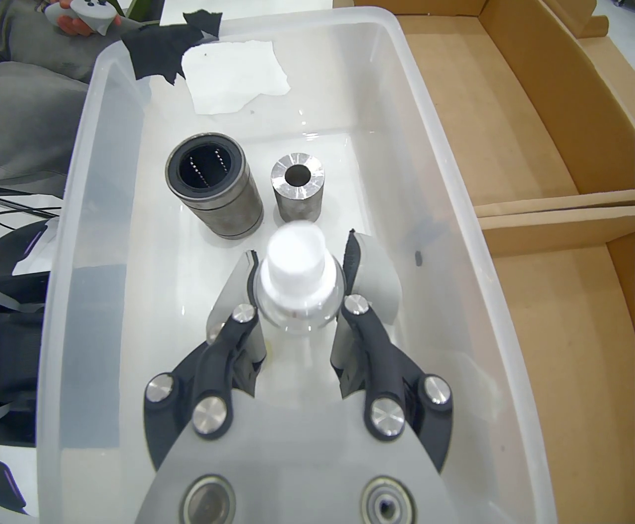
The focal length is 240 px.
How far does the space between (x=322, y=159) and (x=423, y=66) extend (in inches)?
6.88

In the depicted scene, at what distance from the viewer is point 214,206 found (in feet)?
0.482

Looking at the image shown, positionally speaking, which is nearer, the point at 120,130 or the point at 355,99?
the point at 120,130

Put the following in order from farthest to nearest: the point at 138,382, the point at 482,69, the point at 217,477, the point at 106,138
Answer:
the point at 482,69, the point at 138,382, the point at 106,138, the point at 217,477

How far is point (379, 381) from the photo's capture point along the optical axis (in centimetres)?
6.5

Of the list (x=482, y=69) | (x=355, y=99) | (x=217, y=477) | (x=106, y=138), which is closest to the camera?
(x=217, y=477)

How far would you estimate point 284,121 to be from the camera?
0.214 metres

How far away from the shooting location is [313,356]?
7.03 inches

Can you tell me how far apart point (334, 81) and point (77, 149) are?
17.7cm

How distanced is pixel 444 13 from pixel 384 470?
0.460 meters

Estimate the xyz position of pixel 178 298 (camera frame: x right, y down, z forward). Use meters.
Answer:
(-0.105, 0.037, 0.191)

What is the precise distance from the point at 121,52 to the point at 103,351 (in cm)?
19.0

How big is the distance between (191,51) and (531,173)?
1.017 feet

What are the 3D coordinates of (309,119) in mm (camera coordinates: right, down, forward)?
(2, -124, 217)

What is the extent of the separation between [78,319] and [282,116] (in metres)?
0.204

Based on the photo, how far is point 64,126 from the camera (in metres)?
0.324

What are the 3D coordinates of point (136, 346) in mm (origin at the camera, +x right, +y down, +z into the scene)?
(-133, 72, 180)

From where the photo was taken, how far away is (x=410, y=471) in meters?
0.048

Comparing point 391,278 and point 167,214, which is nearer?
point 391,278

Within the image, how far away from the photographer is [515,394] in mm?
84

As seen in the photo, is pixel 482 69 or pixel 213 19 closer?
pixel 213 19

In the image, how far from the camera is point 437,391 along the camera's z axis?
0.066 metres

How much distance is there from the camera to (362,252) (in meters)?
0.106
